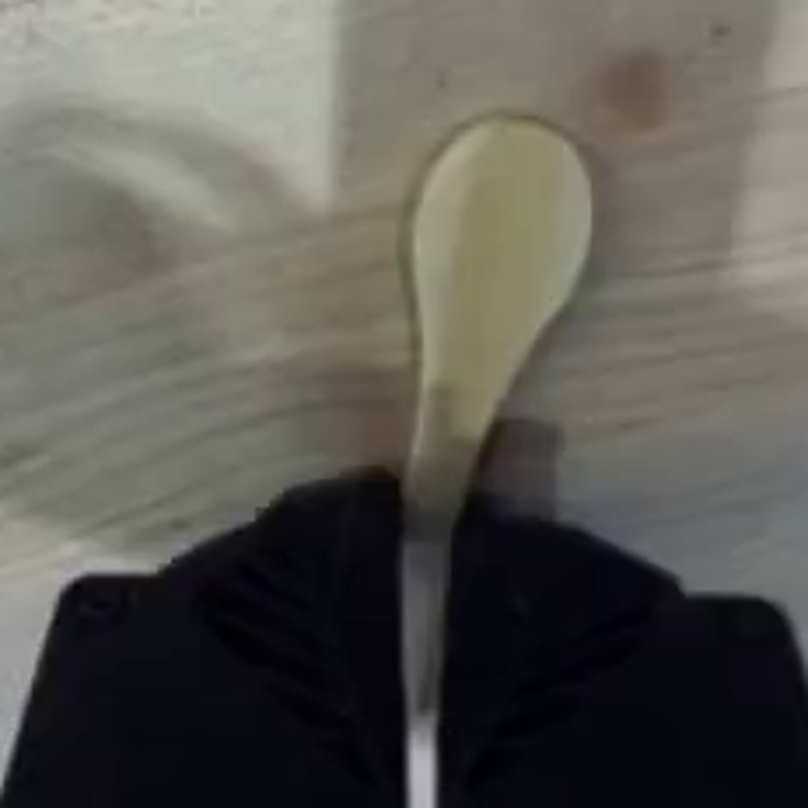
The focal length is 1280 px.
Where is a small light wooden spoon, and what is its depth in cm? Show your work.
Position in the image: (501, 222)
Edge pixels: (409, 504), (536, 123)
Size in pixels = √((536 - 409)² + (504 - 123)²) = 402 px
True size ≈ 5.8 cm
Distance = focal length × true size / size in pixels = 1280 × 5.8 / 402 = 18.5 cm
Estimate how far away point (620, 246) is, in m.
0.187
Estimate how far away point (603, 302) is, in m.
0.191
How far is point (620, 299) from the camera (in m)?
0.191
